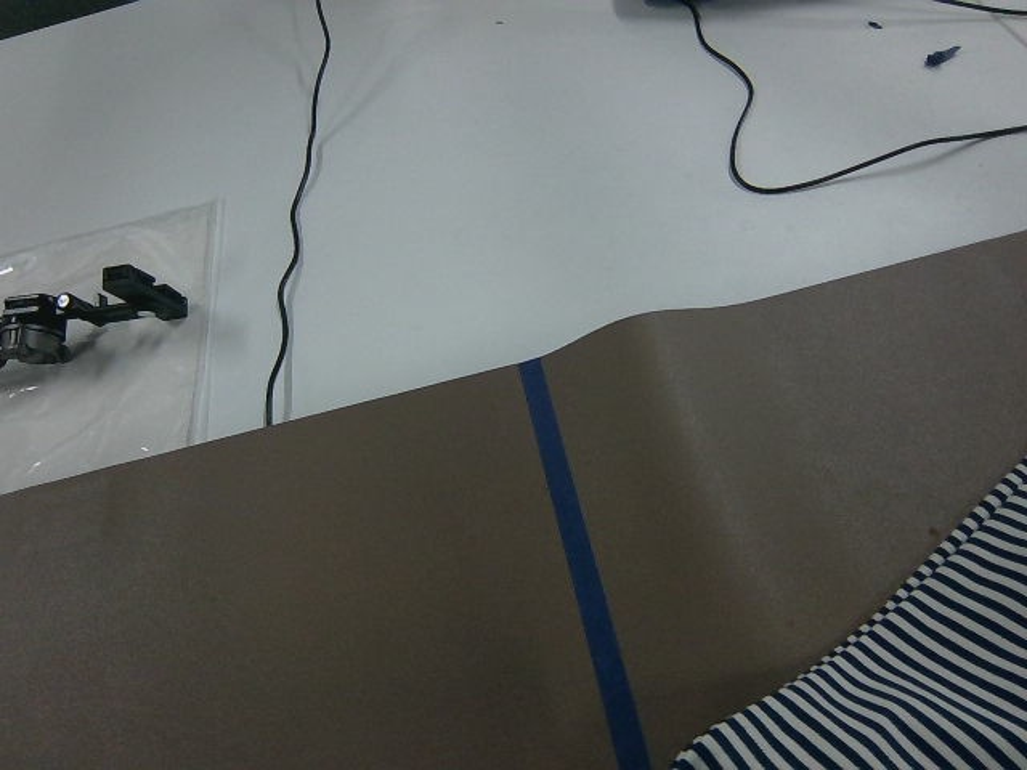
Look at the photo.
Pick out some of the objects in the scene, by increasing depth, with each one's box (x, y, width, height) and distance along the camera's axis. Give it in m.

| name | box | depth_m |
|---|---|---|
| striped fabric | [672, 460, 355, 310] | 0.234 |
| brown paper sheet | [0, 234, 1027, 536] | 0.284 |
| black mechanical part | [0, 265, 188, 102] | 0.487 |
| clear plastic bag | [0, 204, 218, 290] | 0.498 |

